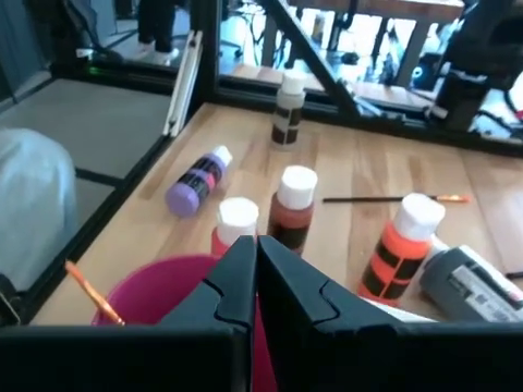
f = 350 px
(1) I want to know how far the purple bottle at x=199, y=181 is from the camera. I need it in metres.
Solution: 0.356 m.
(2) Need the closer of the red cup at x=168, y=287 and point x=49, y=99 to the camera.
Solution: The red cup at x=168, y=287.
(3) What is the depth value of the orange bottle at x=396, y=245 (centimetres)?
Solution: 26.1 cm.
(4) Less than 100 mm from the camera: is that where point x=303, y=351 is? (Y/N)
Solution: Y.
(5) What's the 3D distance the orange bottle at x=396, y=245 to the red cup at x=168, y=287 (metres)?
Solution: 0.172 m.
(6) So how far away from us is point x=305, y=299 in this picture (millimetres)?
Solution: 68 mm.
